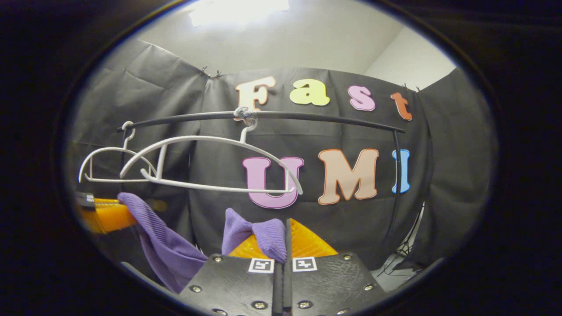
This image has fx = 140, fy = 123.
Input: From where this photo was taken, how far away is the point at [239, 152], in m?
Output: Approximately 0.707 m
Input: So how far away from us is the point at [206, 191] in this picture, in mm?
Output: Approximately 653 mm
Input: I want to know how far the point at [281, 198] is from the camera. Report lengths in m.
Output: Approximately 0.663 m
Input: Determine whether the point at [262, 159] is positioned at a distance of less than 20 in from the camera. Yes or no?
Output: No
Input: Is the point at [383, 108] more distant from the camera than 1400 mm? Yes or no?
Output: No
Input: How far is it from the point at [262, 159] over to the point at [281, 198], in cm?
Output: Approximately 23.6 cm
